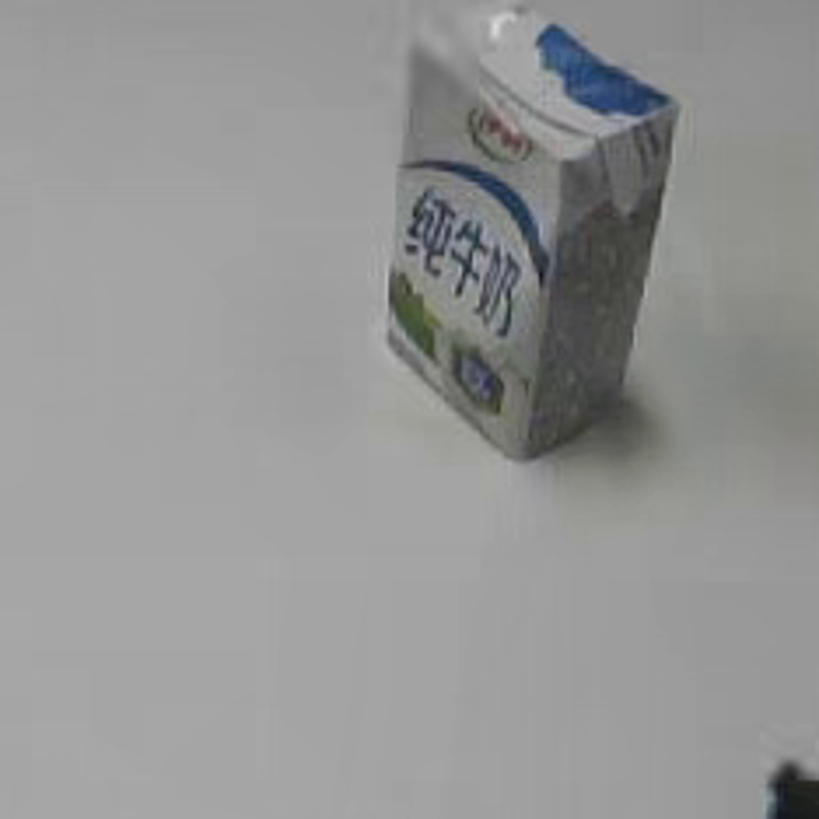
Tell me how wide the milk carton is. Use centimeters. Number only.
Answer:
7.2
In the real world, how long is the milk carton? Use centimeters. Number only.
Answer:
11.6
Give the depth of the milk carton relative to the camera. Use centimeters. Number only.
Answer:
43.6
